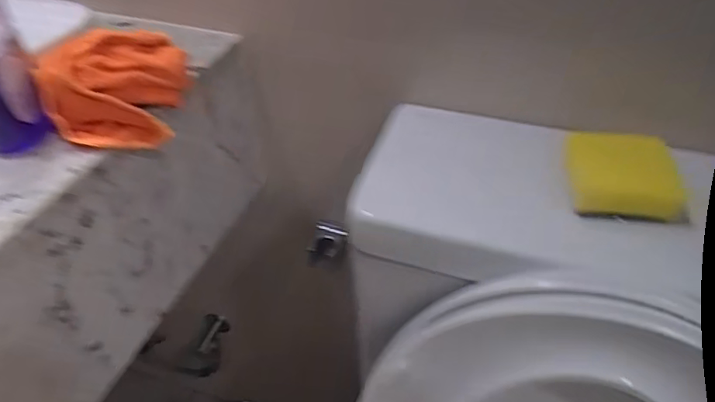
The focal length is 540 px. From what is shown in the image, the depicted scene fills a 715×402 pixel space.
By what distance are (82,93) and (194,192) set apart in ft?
0.541

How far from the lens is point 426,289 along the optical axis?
1.471 ft

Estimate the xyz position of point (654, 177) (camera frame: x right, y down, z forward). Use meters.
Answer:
(0.227, -0.018, 0.413)

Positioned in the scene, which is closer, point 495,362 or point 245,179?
point 495,362

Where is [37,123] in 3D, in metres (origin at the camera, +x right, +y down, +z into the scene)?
(-0.242, -0.058, 0.410)

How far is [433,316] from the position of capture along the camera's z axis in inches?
16.73

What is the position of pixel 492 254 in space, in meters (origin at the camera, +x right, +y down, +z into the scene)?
(0.101, 0.040, 0.405)

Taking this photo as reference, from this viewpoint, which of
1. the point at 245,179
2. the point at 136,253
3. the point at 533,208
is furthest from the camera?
the point at 245,179

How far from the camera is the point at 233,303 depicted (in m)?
1.004

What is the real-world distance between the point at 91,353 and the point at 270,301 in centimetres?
56.0

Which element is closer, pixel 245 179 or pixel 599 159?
pixel 599 159

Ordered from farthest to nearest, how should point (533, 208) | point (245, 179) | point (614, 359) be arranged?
1. point (245, 179)
2. point (533, 208)
3. point (614, 359)

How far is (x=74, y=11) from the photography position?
52.7cm

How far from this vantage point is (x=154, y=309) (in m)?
0.514

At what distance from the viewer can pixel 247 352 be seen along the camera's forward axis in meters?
1.057

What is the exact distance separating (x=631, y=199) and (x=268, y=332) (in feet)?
2.539

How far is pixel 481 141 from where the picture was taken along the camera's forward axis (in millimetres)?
491

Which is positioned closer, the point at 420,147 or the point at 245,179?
the point at 420,147

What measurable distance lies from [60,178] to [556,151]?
388 millimetres

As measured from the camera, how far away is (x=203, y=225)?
57.6cm

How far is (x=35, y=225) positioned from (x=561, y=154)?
15.87 inches

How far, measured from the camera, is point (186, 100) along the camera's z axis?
0.479 m

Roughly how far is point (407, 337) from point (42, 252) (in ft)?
0.898
